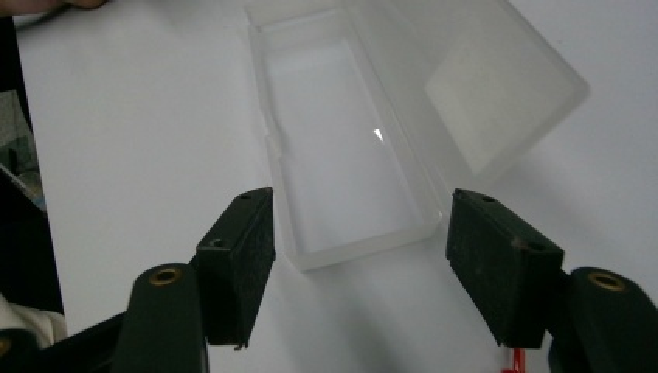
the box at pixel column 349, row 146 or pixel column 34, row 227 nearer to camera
The closer one is the box at pixel column 349, row 146.
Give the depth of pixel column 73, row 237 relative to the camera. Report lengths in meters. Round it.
Maybe 0.19 m.
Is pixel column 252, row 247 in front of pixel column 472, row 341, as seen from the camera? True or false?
True.
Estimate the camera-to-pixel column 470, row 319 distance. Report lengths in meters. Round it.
It's about 0.14 m away.
